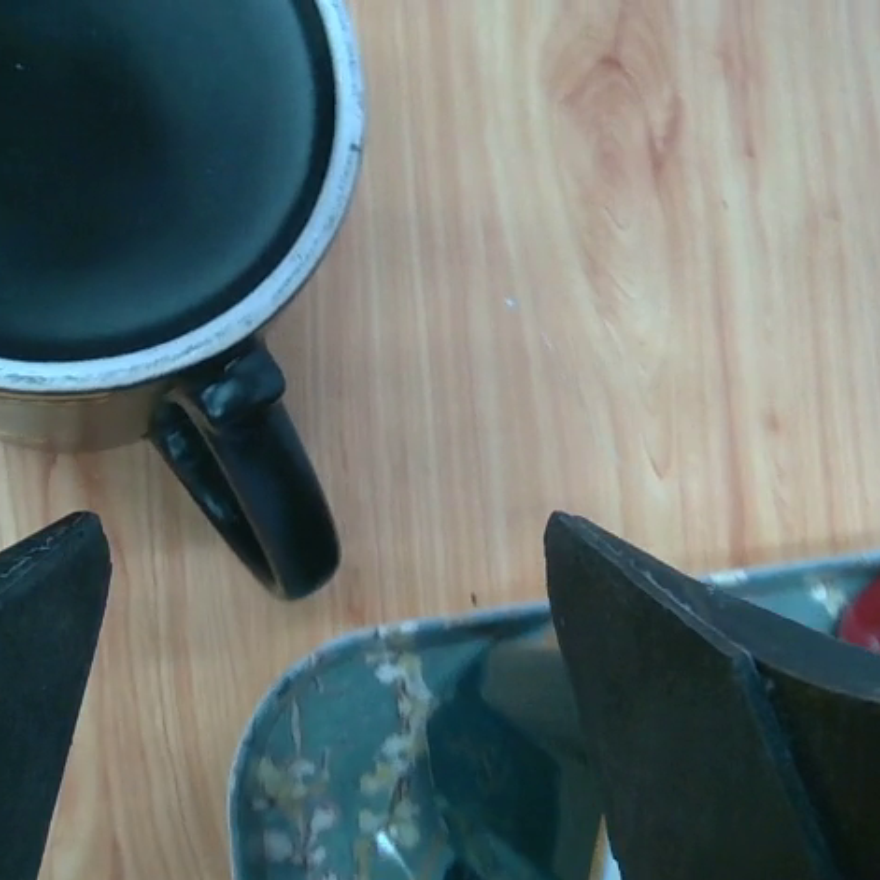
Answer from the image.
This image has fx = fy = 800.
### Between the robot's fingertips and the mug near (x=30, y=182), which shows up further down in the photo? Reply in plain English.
The robot's fingertips are further down in the photo.

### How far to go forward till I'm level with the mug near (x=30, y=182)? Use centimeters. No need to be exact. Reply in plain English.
The axial distance from the jaws to the mug near (x=30, y=182) is 3 cm.

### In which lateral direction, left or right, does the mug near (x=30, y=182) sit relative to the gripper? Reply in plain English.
Horizontally, the mug near (x=30, y=182) is offset from the gripper to the left.

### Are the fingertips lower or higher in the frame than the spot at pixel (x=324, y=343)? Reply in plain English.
In the frame, the fingertips appear lower than the spot at pixel (x=324, y=343).

